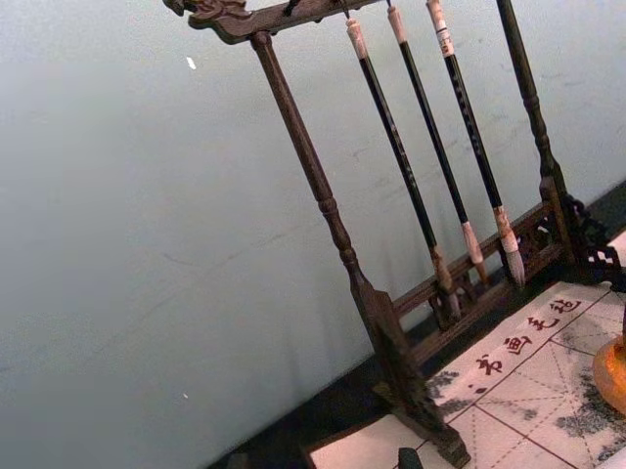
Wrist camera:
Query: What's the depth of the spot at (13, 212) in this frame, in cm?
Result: Approximately 29.9 centimeters.
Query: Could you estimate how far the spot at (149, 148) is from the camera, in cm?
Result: Approximately 32.5 centimeters.
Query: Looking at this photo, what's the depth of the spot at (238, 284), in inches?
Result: Approximately 14.7 inches.
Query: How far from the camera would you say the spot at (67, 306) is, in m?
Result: Approximately 0.324 meters.
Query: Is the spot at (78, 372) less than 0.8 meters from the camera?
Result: Yes.
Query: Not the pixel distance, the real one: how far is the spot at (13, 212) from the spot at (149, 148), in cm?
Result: Approximately 11.4 centimeters.
